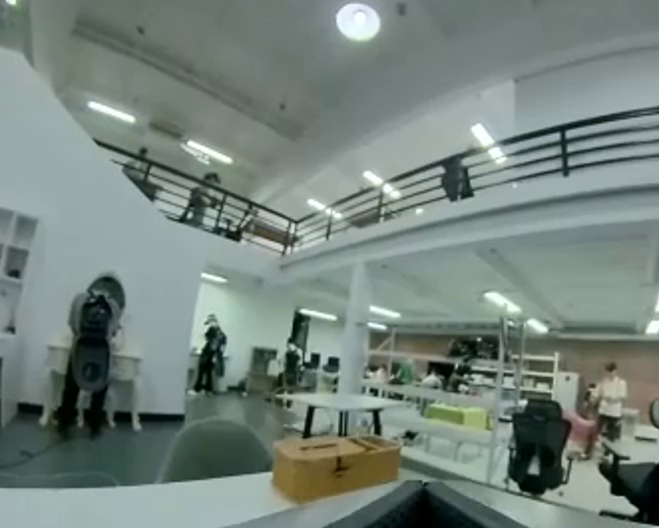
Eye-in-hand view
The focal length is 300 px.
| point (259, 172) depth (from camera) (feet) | 29.0 |
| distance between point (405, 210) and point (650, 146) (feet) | 10.6 |
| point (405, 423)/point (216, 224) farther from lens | point (216, 224) |
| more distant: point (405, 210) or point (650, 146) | point (405, 210) |
